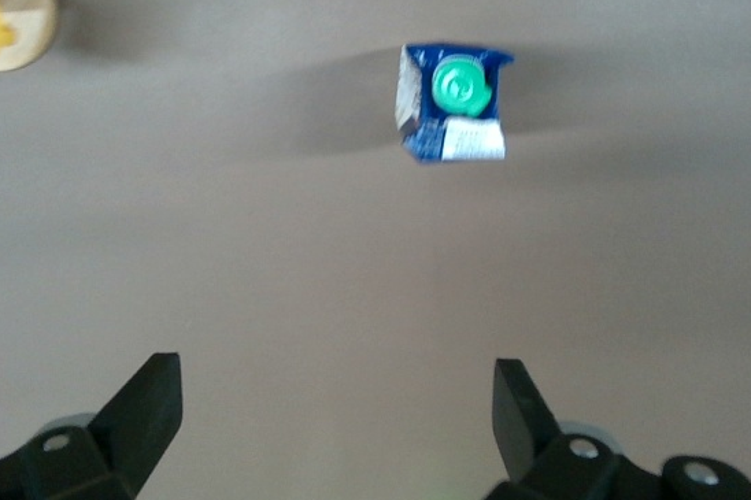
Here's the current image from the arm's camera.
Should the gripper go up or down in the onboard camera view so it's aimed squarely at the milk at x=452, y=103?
Up
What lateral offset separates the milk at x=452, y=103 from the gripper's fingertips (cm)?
Right 5.9 centimetres
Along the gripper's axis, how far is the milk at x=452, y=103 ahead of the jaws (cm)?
Around 16.7 centimetres
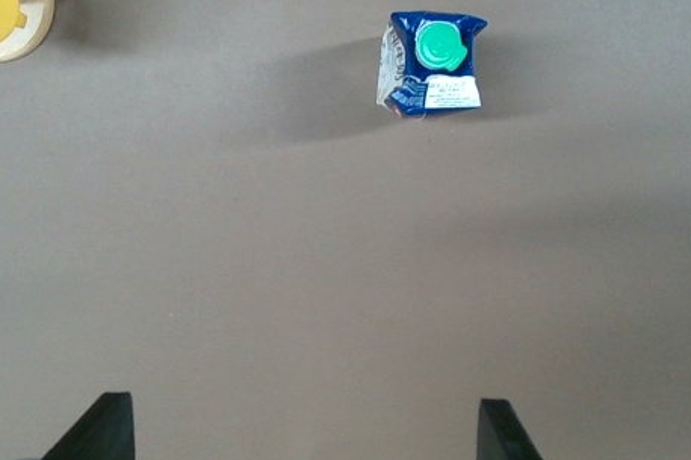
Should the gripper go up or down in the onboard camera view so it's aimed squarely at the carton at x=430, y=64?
Up
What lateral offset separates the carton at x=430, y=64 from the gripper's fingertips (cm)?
Right 6.9 centimetres
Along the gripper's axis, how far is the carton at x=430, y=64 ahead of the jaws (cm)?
Around 25.1 centimetres
